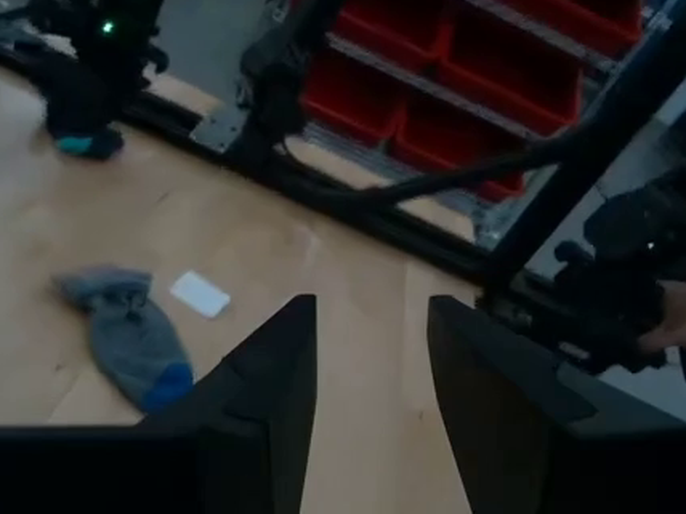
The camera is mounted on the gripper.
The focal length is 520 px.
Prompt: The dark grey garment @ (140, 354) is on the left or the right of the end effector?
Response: left

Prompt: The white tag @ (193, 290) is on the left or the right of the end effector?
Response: left

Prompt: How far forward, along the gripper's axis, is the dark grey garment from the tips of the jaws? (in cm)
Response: about 24.1 cm

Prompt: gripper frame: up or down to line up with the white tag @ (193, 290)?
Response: down

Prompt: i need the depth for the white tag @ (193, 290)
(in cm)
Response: about 48.5 cm

